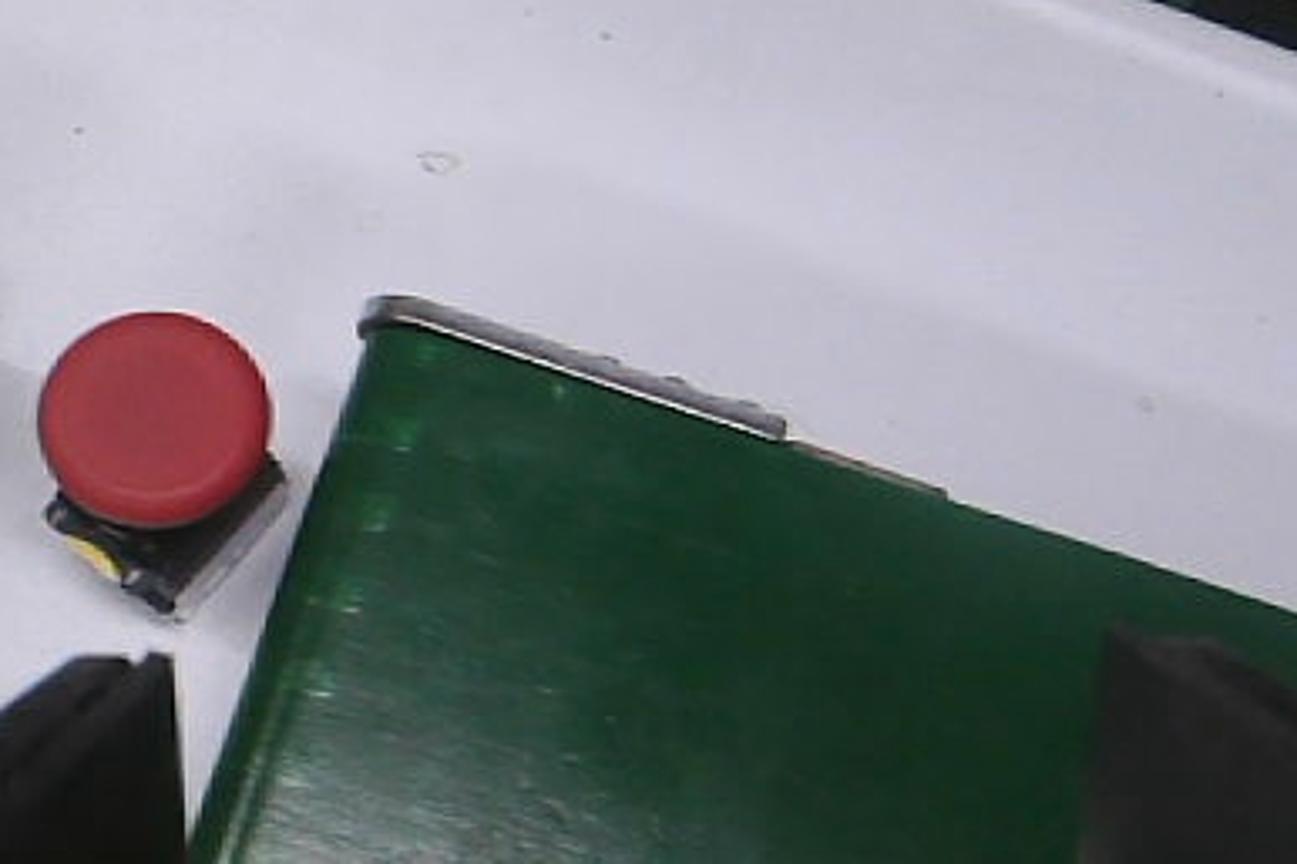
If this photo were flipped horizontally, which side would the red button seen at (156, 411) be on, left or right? right
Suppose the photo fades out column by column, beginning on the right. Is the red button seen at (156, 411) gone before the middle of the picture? no
